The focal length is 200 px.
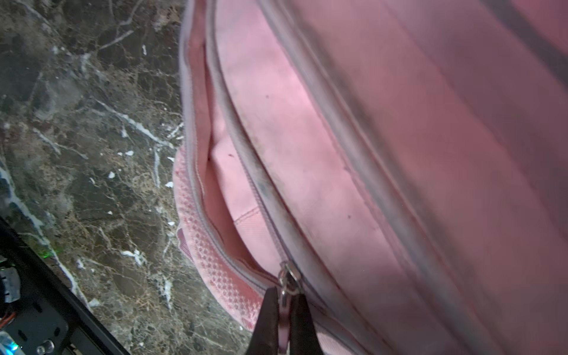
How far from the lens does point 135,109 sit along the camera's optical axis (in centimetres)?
20.0

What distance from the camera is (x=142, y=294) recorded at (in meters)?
0.20

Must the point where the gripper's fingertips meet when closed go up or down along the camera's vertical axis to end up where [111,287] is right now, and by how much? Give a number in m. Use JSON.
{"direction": "down", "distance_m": 0.052}

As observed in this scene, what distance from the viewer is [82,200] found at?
0.21 m

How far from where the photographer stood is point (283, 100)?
0.205ft

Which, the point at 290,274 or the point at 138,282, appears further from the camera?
the point at 138,282

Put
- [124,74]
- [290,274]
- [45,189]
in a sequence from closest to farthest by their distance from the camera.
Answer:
[290,274]
[124,74]
[45,189]

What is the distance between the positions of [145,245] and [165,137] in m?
0.10

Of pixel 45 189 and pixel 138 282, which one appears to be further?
pixel 45 189

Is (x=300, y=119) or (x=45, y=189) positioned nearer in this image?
(x=300, y=119)

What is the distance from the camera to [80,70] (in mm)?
212

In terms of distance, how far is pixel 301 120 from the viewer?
0.06 metres

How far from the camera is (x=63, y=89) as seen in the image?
0.712ft

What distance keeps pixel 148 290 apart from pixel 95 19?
0.27 m

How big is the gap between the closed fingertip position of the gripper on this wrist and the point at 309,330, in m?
0.03

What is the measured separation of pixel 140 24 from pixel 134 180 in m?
0.14

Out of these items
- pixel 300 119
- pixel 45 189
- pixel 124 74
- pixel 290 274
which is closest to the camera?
pixel 300 119

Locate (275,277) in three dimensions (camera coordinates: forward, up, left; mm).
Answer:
(102, -45, 3)

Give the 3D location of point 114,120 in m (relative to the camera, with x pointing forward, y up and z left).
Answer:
(0.205, 0.062, 0.173)

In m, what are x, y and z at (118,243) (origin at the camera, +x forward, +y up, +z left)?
(0.208, -0.058, 0.171)

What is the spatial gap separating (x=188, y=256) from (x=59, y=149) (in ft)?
0.62

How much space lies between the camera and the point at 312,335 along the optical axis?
63 mm

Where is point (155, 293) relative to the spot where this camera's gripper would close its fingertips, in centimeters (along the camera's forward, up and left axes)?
(10.6, -5.3, 12.6)

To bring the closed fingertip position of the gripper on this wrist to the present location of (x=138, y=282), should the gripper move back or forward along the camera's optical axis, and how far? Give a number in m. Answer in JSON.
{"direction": "forward", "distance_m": 0.110}

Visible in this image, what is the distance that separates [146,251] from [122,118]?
130 mm

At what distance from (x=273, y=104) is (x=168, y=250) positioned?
0.19 metres

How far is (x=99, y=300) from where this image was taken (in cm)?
21.4
